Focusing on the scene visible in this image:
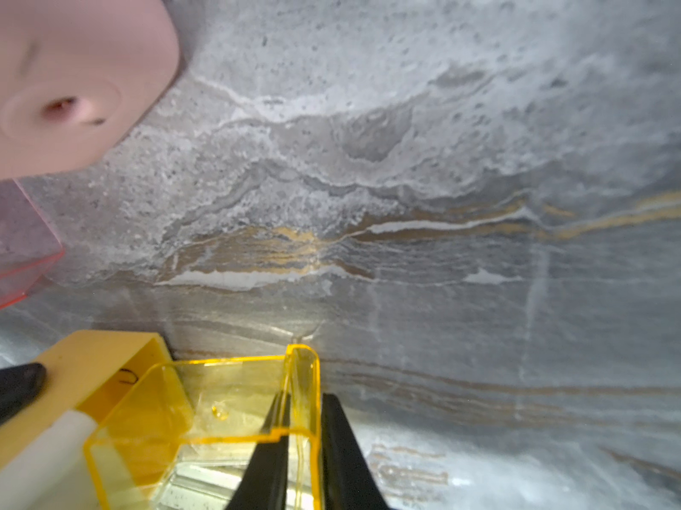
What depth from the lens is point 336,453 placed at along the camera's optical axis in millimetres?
70

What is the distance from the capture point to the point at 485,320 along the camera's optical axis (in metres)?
0.08

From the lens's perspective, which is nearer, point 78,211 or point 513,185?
point 513,185

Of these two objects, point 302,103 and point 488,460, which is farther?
point 488,460

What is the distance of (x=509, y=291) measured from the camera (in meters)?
0.08

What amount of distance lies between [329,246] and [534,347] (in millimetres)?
60

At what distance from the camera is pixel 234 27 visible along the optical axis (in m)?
0.07

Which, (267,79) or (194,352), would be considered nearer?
(267,79)

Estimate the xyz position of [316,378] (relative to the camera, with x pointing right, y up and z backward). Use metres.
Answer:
(-0.009, -0.039, -0.097)

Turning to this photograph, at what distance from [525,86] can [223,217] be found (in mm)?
80

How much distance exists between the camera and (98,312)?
0.368 ft

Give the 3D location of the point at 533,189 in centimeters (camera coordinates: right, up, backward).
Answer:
(4.3, 1.4, -6.9)

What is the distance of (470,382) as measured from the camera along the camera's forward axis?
0.296 ft

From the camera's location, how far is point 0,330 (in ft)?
0.44

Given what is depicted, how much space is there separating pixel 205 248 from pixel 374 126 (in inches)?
2.49

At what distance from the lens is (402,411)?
0.325 ft

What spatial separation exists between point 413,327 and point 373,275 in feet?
0.06
